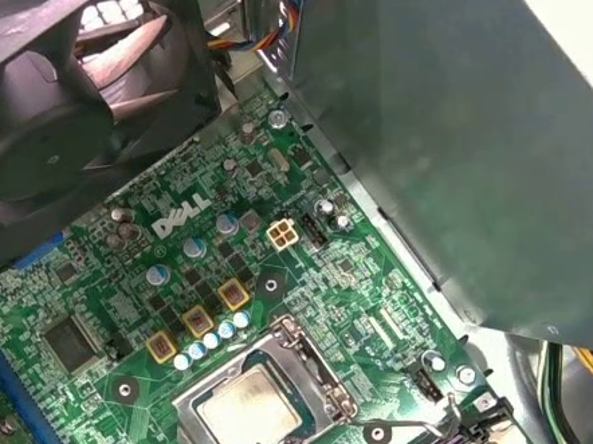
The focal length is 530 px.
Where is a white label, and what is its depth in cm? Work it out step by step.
Pixel: (185, 212)
Edge pixels: (157, 232), (203, 198)
Size in pixels = sqrt((203 - 157)**2 + (232 - 198)**2) = 57 px
Physical size ~ 2.5 cm
Distance = focal length * physical size / size in pixels = 530 * 2.5 / 57 = 23.2 cm
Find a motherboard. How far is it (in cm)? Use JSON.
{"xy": [224, 310], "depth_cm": 22.2}
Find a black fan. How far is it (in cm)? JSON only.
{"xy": [24, 134], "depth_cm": 11.4}
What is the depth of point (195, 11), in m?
0.11
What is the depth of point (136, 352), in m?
0.22
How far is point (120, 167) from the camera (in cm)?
17.3
